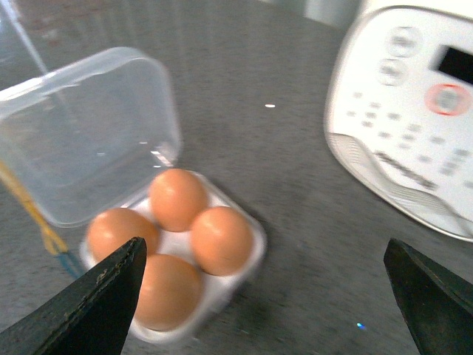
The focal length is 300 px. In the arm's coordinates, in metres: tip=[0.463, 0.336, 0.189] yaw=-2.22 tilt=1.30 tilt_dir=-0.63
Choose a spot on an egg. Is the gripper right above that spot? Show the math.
Egg: at (220, 231)
Spot straight below the gripper: (258, 350)
Gap right in the image: about -0.022 m
Gap up in the image: about 0.050 m
Image right, in the arm's axes = (cos(yaw), sin(yaw)) = (cos(-2.22), sin(-2.22)) = (-0.605, -0.797)
Image up, in the arm's axes = (-sin(yaw), cos(yaw)) = (0.797, -0.605)
Move = gap right * image right + gap up * image up = -0.022 * (-0.605, -0.797) + 0.050 * (0.797, -0.605) = (0.053, -0.013) m
New position = tip + move = (0.463, 0.336) + (0.053, -0.013) = (0.516, 0.323) m
Length of the move = sqrt(0.053^2 + (-0.013)^2) = 0.055 m
Lined up (within 0.02 m)? 0.055 >= 0.02, so no
